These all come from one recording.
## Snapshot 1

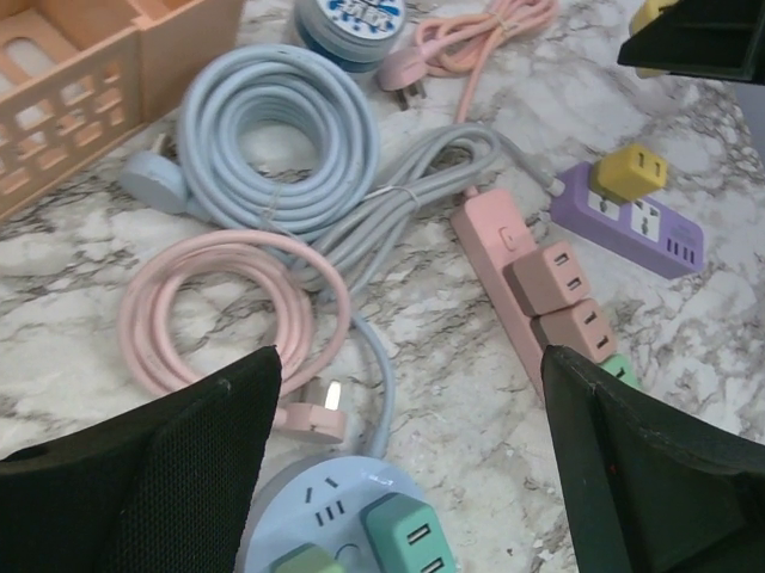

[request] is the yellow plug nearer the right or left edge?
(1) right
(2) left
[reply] (1) right
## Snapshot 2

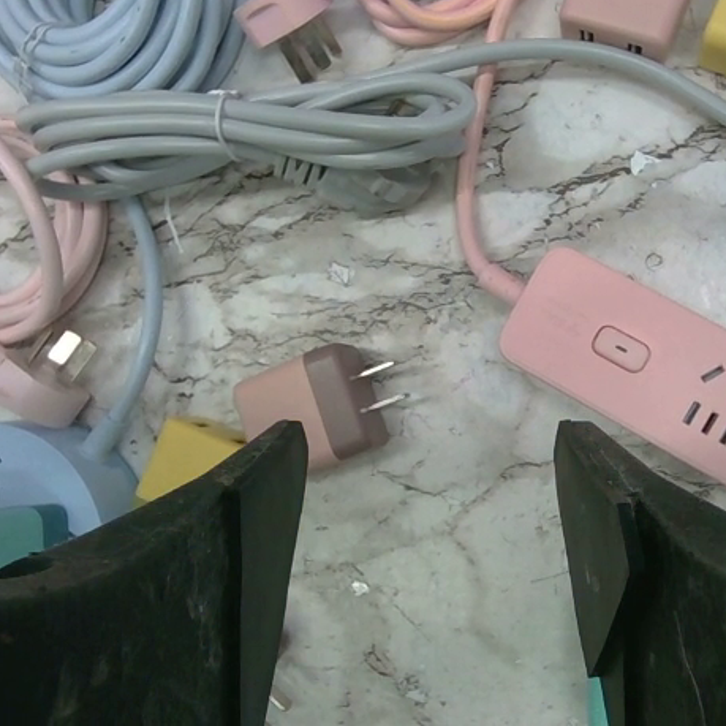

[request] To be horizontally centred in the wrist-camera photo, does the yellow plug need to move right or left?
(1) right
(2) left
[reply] (1) right
